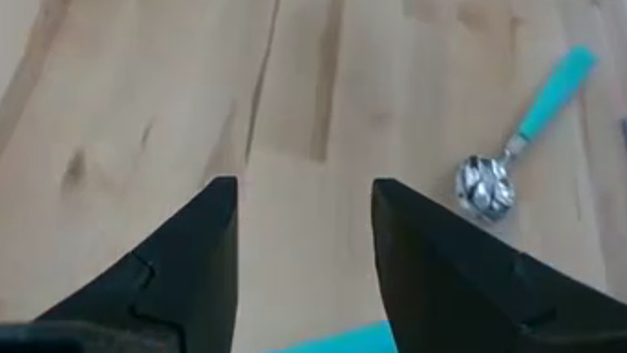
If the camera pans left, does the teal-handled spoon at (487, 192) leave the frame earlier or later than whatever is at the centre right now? earlier
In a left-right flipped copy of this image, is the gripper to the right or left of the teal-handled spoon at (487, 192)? right
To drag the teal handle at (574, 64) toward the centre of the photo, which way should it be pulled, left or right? left
